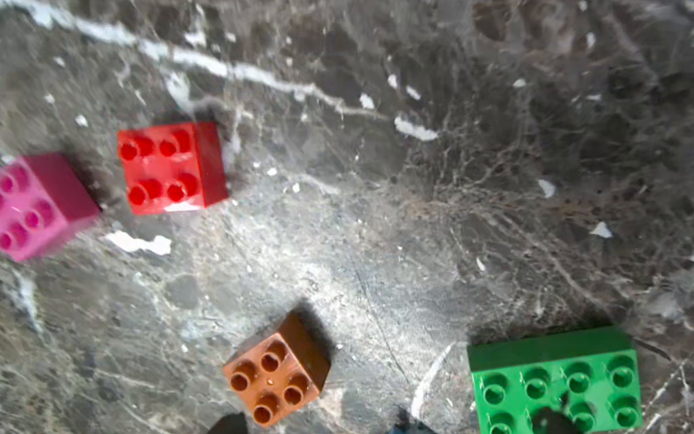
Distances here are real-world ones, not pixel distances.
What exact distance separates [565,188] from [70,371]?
250 mm

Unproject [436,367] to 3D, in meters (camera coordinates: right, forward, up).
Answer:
(0.042, 0.186, -0.064)

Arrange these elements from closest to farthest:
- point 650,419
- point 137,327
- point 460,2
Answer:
point 460,2
point 650,419
point 137,327

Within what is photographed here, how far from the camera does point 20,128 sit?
198mm

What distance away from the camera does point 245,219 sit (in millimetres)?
188

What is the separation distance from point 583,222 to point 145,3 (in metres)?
0.200

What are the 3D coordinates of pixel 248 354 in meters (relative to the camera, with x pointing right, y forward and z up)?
(-0.040, 0.179, -0.054)

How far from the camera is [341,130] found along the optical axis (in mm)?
171

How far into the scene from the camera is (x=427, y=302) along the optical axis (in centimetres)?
18.0

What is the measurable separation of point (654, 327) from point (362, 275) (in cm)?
12.7

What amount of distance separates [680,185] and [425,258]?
10.6 cm

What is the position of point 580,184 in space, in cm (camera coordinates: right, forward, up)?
(9.6, 15.7, 1.2)

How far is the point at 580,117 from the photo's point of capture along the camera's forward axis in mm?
152

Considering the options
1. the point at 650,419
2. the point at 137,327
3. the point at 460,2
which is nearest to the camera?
the point at 460,2

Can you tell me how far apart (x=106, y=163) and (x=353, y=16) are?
0.126m

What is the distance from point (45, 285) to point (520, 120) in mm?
231

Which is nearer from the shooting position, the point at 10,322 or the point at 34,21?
the point at 34,21

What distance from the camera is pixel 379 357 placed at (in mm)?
190

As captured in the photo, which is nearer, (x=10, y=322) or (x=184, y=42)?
(x=184, y=42)

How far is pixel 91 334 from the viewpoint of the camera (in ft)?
0.707

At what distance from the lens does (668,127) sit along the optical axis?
0.479ft

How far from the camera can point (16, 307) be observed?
220mm
